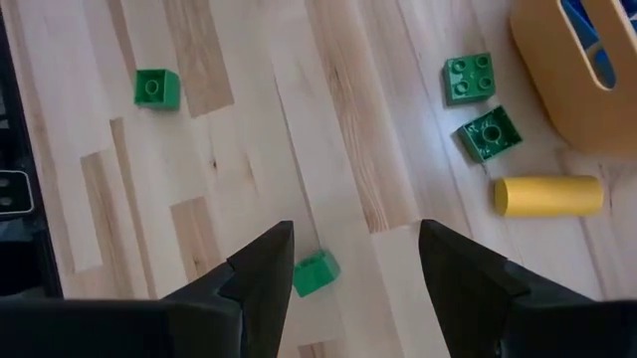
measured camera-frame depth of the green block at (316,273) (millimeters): 249
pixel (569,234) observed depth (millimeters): 244
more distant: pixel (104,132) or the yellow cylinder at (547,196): pixel (104,132)
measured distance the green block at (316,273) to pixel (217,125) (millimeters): 162
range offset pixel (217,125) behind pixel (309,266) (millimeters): 49
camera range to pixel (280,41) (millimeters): 291
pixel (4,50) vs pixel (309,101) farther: pixel (4,50)
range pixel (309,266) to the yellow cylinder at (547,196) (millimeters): 179
